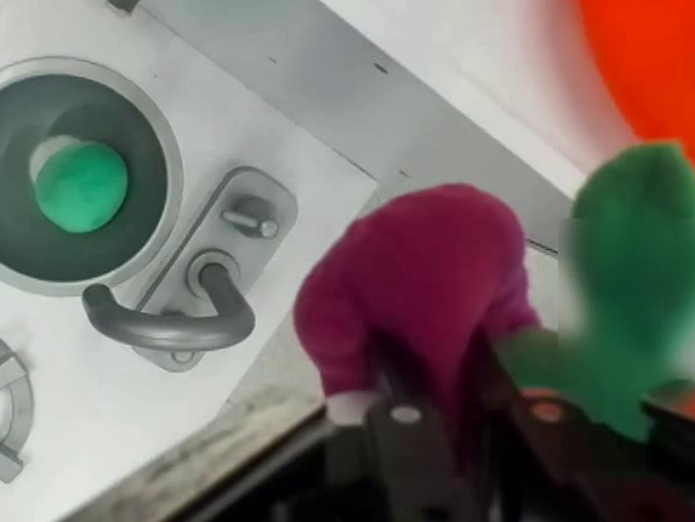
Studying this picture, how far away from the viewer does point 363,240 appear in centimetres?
16.7

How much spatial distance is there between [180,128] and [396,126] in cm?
27.7

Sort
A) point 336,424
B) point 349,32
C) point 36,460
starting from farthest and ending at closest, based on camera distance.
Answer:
point 36,460 → point 349,32 → point 336,424

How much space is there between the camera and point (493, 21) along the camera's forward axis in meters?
0.252

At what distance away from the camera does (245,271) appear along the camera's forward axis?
0.623 metres

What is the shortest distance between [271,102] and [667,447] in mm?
490

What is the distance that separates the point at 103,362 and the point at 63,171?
138 millimetres

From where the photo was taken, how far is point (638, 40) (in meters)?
0.260

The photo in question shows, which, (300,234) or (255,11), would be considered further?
(300,234)

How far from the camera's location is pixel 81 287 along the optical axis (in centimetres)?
59.9

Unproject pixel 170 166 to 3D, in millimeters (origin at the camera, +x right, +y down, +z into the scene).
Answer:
(-120, -63, 594)

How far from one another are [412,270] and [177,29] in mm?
425

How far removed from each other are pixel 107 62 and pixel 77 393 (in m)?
0.234

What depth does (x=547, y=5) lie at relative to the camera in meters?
0.255

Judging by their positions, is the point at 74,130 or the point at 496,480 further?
the point at 74,130

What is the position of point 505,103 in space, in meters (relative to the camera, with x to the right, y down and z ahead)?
(0.044, -0.044, 0.258)

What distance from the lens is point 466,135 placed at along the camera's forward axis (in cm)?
28.1

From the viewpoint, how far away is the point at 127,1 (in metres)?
0.450

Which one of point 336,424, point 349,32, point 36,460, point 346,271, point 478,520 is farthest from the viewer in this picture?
point 36,460

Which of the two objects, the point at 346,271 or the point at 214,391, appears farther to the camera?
the point at 214,391

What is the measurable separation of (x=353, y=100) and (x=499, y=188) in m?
0.068

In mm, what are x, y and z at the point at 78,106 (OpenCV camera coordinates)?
(-179, -103, 580)

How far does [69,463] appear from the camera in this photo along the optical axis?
63.5cm
